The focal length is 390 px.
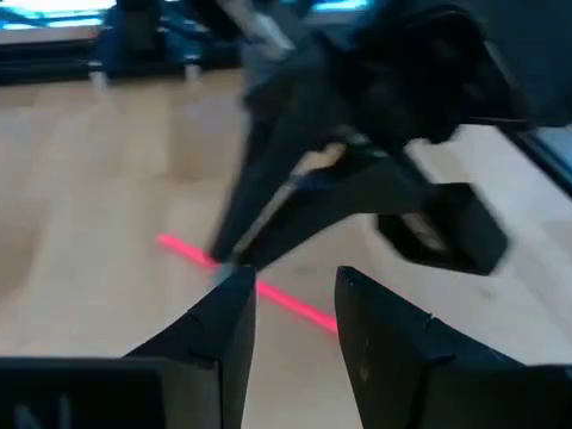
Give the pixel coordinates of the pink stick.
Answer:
[272,292]

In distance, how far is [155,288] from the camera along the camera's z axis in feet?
0.815

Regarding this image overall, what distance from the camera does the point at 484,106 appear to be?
5.76 inches

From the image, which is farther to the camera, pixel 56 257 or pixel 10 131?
pixel 10 131

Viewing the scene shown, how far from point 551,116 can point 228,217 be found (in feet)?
0.370

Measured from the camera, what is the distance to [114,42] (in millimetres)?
451

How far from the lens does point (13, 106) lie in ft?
1.294

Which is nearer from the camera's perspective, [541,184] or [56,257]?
[56,257]

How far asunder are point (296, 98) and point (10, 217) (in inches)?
10.33

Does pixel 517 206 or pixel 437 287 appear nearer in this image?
pixel 437 287

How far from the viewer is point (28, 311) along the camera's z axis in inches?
9.10

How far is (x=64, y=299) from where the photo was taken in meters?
0.239

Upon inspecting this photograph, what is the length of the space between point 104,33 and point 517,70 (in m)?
0.484

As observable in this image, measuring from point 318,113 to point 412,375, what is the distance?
0.104 m

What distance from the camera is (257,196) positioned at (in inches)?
5.74

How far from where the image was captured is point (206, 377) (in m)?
0.052

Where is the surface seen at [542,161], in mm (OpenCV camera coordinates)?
(236, -49, 368)

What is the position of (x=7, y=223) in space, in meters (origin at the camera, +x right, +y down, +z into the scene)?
(-0.213, 0.007, 0.280)
